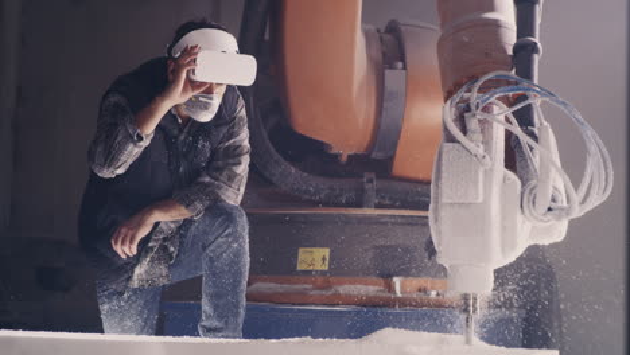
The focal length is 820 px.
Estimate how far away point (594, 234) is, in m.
2.778
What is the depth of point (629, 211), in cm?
278.9
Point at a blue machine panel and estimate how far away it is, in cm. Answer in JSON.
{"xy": [345, 322], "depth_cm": 274.2}
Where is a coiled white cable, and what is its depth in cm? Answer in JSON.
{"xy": [547, 160], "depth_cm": 241.8}
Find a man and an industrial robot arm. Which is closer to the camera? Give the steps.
Man: at (171, 187), depth ≈ 274.5 cm
Industrial robot arm: at (497, 192), depth ≈ 239.4 cm
Depths: 239.4 < 274.5
Closer: industrial robot arm
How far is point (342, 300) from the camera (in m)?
2.776
